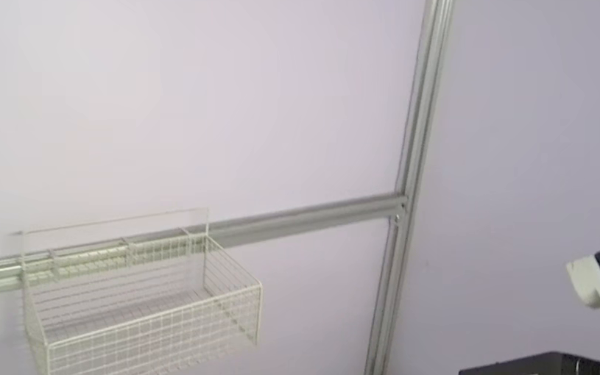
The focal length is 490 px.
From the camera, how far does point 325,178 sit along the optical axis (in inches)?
34.16

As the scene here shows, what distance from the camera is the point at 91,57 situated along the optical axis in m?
0.55

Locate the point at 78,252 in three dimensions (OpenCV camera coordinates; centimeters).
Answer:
(-28.8, 7.9, 60.2)

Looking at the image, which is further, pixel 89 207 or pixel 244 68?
pixel 244 68

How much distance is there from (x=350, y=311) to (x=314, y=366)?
12.2cm

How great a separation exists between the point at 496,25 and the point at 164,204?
58.0 centimetres

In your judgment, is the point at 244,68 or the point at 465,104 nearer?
the point at 244,68

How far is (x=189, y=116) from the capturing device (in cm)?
66.2

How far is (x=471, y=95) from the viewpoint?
90.0 centimetres

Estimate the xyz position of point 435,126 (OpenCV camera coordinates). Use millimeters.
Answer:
(228, -104, 958)

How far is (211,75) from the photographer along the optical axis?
66.8 centimetres

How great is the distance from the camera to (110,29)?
56.0 cm

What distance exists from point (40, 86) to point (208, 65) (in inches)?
8.79

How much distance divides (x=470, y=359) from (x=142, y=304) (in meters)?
0.59

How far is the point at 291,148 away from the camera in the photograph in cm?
80.0

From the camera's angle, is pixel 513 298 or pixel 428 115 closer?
pixel 513 298

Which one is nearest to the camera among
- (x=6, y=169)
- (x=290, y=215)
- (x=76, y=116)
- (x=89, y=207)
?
(x=6, y=169)

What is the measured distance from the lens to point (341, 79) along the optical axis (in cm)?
82.4

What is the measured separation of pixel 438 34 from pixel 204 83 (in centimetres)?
45.2

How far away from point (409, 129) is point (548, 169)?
0.747ft

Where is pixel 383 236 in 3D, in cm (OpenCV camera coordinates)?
(14.7, 8.7, 101.6)

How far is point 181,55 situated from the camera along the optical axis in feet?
2.06

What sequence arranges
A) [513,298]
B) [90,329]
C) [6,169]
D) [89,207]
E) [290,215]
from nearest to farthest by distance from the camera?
[6,169], [89,207], [90,329], [290,215], [513,298]
